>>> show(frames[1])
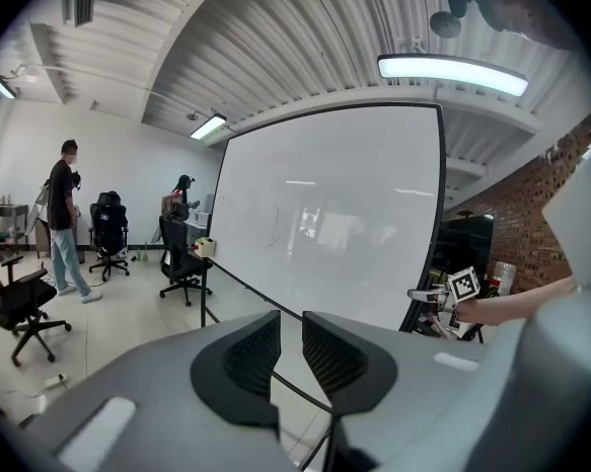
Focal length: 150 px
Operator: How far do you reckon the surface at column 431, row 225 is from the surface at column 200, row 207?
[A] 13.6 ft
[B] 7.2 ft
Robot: A
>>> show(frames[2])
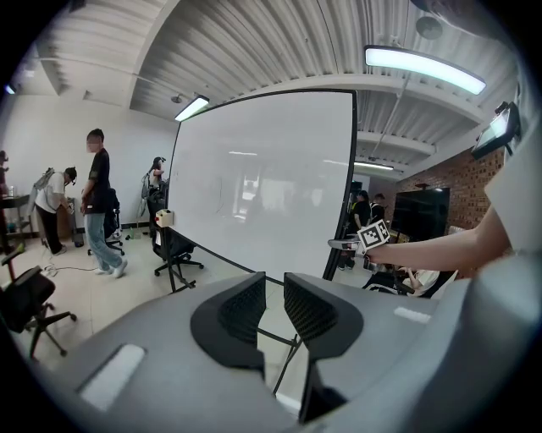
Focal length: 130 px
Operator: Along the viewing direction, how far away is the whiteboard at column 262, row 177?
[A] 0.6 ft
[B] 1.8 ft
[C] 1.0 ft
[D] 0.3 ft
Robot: B
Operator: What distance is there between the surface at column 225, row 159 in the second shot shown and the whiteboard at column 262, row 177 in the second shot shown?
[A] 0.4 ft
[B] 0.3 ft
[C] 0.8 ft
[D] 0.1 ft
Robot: C
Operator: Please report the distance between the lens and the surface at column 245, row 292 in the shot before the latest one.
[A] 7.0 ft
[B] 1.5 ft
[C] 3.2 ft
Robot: A
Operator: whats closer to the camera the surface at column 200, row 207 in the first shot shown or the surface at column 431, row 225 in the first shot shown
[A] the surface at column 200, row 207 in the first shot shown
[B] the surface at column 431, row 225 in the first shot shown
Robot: B
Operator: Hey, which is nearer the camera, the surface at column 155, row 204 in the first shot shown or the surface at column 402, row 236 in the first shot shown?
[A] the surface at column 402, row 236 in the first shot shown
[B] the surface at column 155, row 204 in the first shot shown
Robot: A
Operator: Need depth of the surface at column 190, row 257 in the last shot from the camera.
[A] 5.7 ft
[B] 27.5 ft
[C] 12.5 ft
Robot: A
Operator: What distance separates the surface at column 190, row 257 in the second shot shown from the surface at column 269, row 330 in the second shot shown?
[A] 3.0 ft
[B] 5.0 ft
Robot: B
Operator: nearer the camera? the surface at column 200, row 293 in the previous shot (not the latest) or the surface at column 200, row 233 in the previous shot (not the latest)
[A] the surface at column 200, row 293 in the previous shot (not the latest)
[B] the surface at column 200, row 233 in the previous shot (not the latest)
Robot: A
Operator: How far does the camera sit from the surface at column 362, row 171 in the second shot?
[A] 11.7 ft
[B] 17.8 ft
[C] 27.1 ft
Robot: A
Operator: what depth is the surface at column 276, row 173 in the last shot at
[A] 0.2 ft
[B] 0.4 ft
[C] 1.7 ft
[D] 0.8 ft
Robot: C
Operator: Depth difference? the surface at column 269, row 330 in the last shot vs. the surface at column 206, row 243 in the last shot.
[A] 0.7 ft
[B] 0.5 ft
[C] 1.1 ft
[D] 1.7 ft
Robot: A
